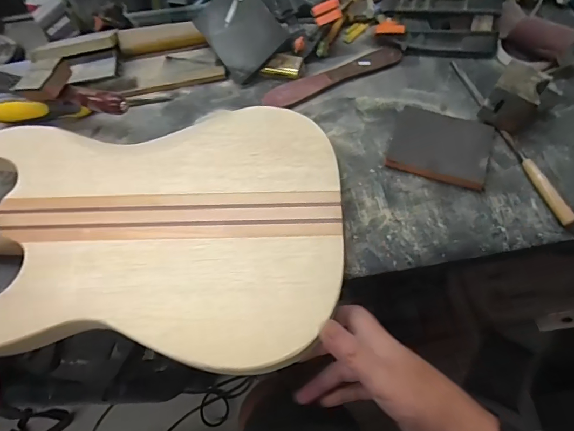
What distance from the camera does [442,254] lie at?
1.341 feet

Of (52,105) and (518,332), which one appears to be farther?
(518,332)

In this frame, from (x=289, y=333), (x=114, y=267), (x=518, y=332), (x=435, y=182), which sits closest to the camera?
(x=289, y=333)

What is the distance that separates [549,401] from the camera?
3.115 feet

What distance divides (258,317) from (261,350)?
0.099ft

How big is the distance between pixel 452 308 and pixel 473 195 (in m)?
0.385

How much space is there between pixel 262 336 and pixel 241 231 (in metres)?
0.114

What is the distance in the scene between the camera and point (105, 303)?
0.382 metres

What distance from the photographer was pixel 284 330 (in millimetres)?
351

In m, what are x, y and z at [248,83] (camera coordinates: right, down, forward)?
(-0.056, -0.198, 0.564)

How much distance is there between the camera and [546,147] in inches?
17.99

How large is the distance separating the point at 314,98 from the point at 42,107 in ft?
1.254

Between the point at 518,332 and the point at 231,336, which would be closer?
the point at 231,336

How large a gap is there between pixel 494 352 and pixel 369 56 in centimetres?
93.4

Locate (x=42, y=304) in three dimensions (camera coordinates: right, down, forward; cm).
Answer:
(-24.2, 8.9, 38.5)

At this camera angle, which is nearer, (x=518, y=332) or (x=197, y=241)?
(x=197, y=241)

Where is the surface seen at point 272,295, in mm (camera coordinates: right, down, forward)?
(-13, 78, 366)

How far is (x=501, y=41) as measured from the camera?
540 millimetres

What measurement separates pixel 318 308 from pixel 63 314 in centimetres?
25.0

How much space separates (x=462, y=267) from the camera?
28.92 inches

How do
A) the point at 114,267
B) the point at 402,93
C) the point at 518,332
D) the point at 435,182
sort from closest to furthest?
the point at 114,267 → the point at 435,182 → the point at 402,93 → the point at 518,332

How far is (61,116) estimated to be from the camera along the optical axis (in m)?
0.561

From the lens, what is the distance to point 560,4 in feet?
1.926
